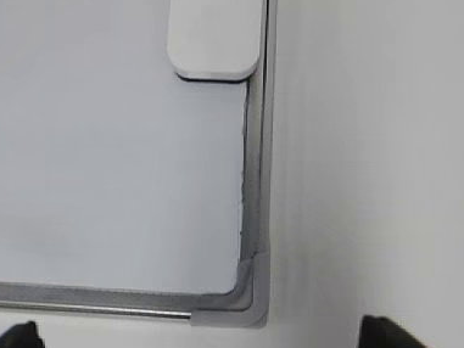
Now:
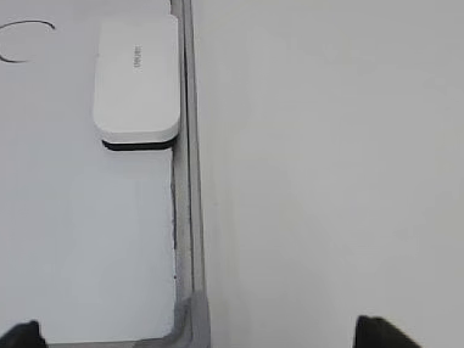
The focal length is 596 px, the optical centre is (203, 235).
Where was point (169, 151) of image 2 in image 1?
[244, 87]
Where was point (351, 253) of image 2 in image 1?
[413, 220]
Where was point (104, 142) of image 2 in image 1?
[177, 75]
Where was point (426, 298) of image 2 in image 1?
out of view
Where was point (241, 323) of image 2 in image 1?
[298, 283]
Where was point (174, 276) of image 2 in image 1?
[239, 232]
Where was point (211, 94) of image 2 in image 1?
[293, 11]
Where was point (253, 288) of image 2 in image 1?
[313, 249]
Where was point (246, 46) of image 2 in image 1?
out of view
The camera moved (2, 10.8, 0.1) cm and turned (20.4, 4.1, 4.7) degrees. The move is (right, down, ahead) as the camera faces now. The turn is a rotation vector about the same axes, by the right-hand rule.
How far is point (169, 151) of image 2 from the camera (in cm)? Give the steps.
In image 1: (244, 87)
Lens distortion: small
With the camera's turn undone = (244, 87) rotated by (-20.4, -4.1, -4.7) degrees = (197, 301)
Parallax in y = 301 − 151 = 150 px
Pixels from centre = 301 − 235 = 66 px
Depth = (focal length × move down − pixels from centre × move ahead) ÷ parallax = (596 × 10.8 − 66 × 0.1) ÷ 150 = (6436.8 − 6.6) ÷ 150 = 6430.2 ÷ 150 = 42.9 cm
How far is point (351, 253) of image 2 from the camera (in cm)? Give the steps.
In image 1: (413, 220)
Lens distortion: small
With the camera's turn undone = (413, 220) rotated by (-20.4, -4.1, -4.7) degrees = (382, 421)
Parallax in y = 421 − 253 = 168 px
Pixels from centre = 421 − 235 = 186 px
Depth = (focal length × move down − pixels from centre × move ahead) ÷ parallax = (596 × 10.8 − 186 × 0.1) ÷ 168 = (6436.8 − 18.6) ÷ 168 = 6418.2 ÷ 168 = 38.2 cm
